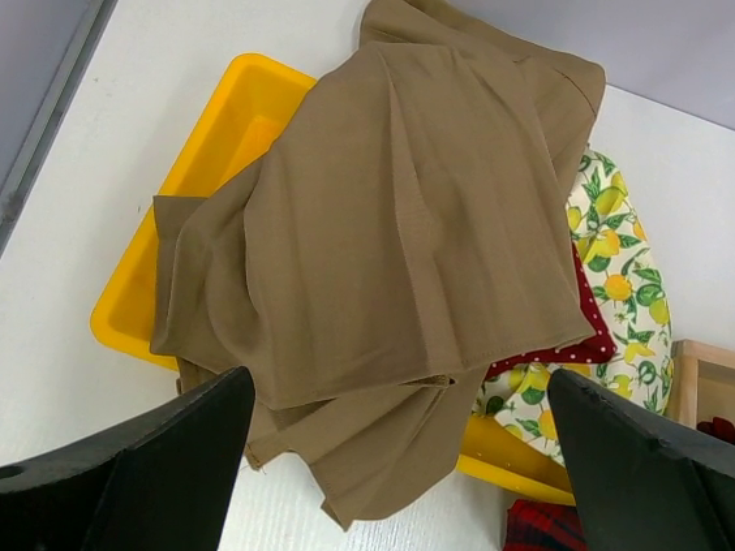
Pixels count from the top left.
**Tell me the sideways distance I'd have to cover to line up with the tan garment located at (390, 252). Roughly is fine. Don't use digits.**
left by one centimetre

**How big is the sideways gap from the hand to the yellow tray located at (259, 93), and which way? Roughly is fine. Don't use digits.**
left by twelve centimetres

**Please estimate the fingertips' distance from the lemon-print garment located at (622, 272). Roughly is fine. Don't use digits.**
thirty-three centimetres

**What's the remaining forward stroke to the red dotted garment located at (598, 349)? Roughly is fine. Don't use digits.**
fourteen centimetres

**What is the projected distance from the fingertips to the yellow tray located at (259, 93) along the approach direction? Roughly is fine. Don't use digits.**
thirty-two centimetres

**Relative to my gripper, is the red dotted garment located at (598, 349) on the left or the right?**
right

